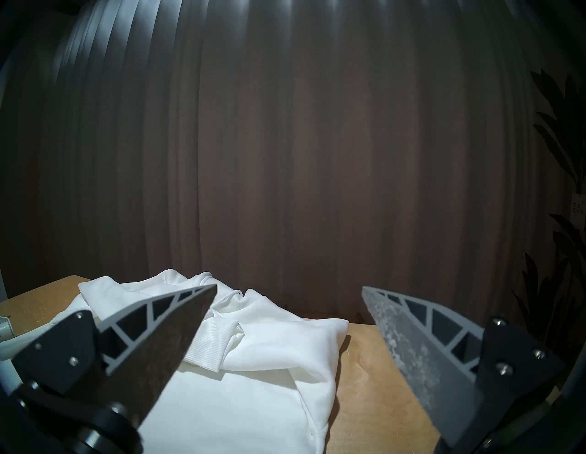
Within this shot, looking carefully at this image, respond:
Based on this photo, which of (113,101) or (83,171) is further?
(83,171)

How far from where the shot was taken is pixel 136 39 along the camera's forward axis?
1.038 meters

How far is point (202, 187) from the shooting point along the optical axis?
108.5 centimetres

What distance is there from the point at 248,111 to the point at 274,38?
14.56 inches

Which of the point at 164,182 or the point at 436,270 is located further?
the point at 164,182

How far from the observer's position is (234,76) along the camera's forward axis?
98.4 centimetres

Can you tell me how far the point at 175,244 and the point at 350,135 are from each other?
99.5cm

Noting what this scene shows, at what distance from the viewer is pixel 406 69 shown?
31.41 inches

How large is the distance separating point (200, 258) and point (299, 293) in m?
0.543

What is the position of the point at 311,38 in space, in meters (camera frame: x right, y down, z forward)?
(0.100, -0.837, 0.888)

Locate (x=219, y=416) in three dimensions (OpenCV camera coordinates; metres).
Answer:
(-0.082, 0.225, 0.227)

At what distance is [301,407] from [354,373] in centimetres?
10.2

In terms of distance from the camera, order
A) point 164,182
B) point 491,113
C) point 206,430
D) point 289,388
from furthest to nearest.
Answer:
point 164,182 → point 491,113 → point 289,388 → point 206,430

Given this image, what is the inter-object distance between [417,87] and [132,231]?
5.177 feet

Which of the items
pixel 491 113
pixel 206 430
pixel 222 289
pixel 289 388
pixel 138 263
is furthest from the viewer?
pixel 138 263

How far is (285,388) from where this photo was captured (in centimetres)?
27.6

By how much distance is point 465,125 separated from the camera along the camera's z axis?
2.544ft

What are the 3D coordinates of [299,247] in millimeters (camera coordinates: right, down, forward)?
(44, 105, 1038)

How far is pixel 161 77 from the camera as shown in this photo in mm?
1029

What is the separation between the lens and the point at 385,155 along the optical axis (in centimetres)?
87.9

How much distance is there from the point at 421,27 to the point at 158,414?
140.1 cm

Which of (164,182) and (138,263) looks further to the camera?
(138,263)

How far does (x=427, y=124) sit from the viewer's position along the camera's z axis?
81.4 centimetres
